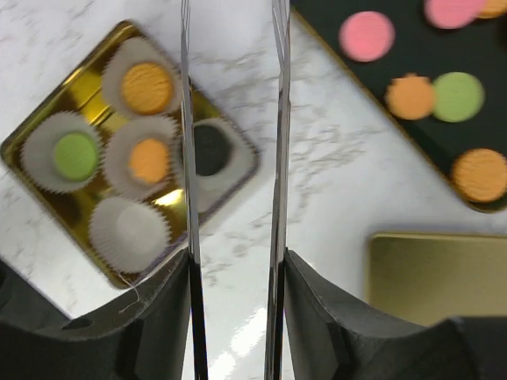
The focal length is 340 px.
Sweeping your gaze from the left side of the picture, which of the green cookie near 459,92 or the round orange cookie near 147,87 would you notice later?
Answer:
the green cookie
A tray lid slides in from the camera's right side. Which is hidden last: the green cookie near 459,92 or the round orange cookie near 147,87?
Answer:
the round orange cookie
